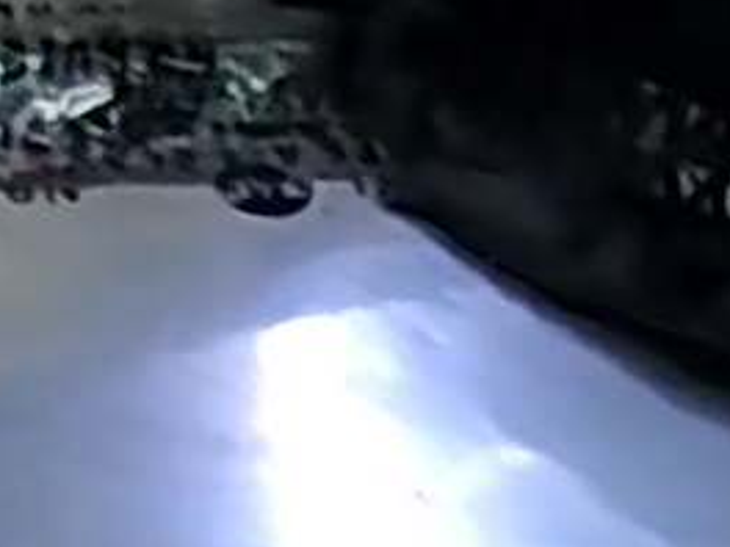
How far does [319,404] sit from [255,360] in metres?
0.025

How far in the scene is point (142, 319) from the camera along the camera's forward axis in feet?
1.975

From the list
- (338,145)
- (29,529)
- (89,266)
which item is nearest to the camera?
(29,529)

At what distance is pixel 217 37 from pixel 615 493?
22.6 centimetres

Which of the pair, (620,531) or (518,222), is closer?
(620,531)

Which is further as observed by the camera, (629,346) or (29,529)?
(629,346)

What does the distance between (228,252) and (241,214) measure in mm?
24

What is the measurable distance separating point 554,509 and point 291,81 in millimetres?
209

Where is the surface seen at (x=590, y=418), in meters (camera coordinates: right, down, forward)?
(0.068, 0.044, 0.596)

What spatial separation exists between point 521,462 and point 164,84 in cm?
20.2

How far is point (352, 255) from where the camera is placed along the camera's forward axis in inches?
24.98

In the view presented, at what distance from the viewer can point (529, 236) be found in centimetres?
64.2

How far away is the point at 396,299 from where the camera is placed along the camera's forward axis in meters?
0.623

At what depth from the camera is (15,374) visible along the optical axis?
58.8cm

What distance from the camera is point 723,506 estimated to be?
57.3cm

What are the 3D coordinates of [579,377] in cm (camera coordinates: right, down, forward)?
(6.6, 3.2, 61.1)

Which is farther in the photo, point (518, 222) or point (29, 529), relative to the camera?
point (518, 222)

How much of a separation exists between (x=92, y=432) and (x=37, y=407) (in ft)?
0.064

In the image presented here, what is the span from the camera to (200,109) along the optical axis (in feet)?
2.260

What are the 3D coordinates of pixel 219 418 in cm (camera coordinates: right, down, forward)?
(-4.3, 4.3, 57.8)

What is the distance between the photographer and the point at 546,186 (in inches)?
25.59

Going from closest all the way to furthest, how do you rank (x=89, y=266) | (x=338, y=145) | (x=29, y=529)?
(x=29, y=529) < (x=89, y=266) < (x=338, y=145)

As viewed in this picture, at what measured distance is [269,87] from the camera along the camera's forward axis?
2.283 feet
